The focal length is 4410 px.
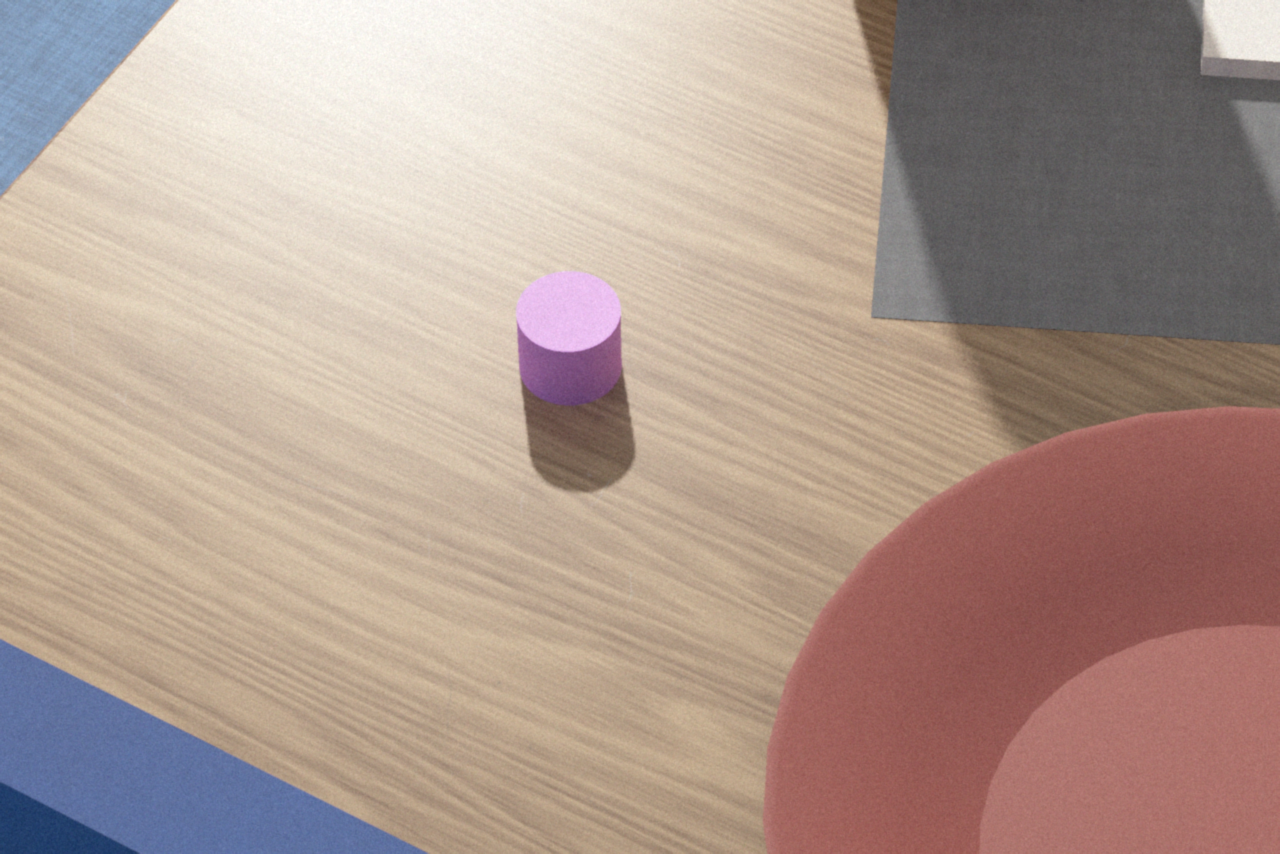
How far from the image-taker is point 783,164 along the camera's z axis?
3.586ft

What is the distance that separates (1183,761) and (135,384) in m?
0.266

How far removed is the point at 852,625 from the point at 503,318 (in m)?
0.136

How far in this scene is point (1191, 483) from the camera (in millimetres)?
1008

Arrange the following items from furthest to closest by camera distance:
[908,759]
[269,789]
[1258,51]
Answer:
1. [1258,51]
2. [908,759]
3. [269,789]

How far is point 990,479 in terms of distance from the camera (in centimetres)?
100.1

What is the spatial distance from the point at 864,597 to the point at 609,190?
154 millimetres

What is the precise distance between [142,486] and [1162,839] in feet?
0.828

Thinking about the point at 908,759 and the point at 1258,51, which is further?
the point at 1258,51

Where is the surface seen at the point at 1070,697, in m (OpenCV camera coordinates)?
(0.096, 0.061, 0.988)

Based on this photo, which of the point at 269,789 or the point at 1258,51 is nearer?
the point at 269,789

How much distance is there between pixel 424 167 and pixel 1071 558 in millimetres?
201

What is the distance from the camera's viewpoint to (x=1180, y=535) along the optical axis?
1006 mm

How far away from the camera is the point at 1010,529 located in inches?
39.34

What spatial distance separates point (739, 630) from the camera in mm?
1005

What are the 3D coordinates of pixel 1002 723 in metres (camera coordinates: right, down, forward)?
(0.081, 0.066, 0.982)

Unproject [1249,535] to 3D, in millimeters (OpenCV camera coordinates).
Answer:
(139, 25, 1006)

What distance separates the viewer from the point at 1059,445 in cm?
100.7

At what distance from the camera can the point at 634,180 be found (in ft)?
3.577

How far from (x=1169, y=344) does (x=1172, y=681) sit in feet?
0.332

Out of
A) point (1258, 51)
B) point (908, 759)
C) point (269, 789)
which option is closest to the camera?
point (269, 789)

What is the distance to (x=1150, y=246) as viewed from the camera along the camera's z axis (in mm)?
1075

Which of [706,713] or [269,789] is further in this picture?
[706,713]
